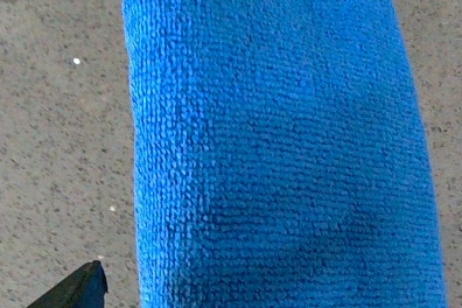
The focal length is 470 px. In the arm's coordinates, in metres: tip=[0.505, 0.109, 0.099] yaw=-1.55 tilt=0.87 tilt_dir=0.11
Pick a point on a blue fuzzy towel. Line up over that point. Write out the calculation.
Blue fuzzy towel: at (275, 201)
Going straight down, the gripper lands at: (286, 294)
Error right in the image ~ -0.003 m
Error up in the image ~ 0.025 m
Image right, in the arm's axes = (cos(yaw), sin(yaw)) = (cos(-1.55), sin(-1.55)) = (0.021, -1.000)
Image up, in the arm's axes = (-sin(yaw), cos(yaw)) = (1.000, 0.021)
Move = error right * image right + error up * image up = -0.003 * (0.021, -1.000) + 0.025 * (1.000, 0.021) = (0.025, 0.004) m
Goal = tip + move = (0.505, 0.109) + (0.025, 0.004) = (0.530, 0.113) m
Distance to move = sqrt(0.025**2 + 0.004**2) = 0.025 m
Lined up before the move (within 0.02 m)? 0.025 >= 0.02, so no
